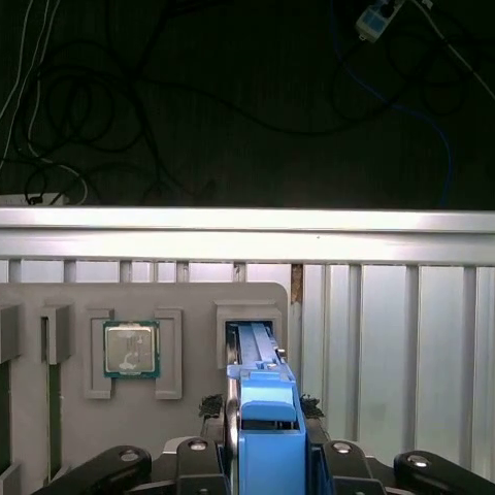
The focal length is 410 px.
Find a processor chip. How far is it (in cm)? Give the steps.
Pixel: (131, 340)
Endpoints: (130, 321), (132, 377)
Apparent span = sqrt((132 - 130)**2 + (377 - 321)**2) = 56 px
Actual span ~ 3.7 cm
Distance = focal length * actual span / apparent span = 410 * 3.7 / 56 = 27.1 cm
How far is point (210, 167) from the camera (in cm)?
111.5
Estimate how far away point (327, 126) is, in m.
1.105
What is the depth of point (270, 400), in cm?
13.6
